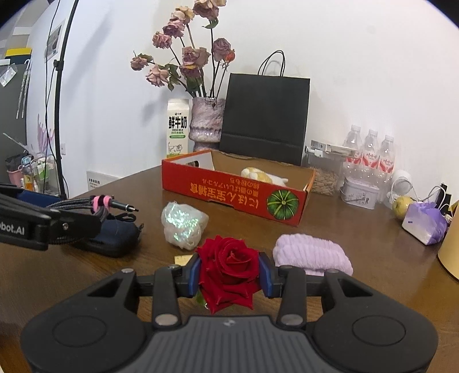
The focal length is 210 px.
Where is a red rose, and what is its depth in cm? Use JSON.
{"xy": [230, 271], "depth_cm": 12.2}
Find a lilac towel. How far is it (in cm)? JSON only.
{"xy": [313, 254], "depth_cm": 23.2}
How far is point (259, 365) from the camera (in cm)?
3.9
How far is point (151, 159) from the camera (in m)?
0.910
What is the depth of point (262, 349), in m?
0.045
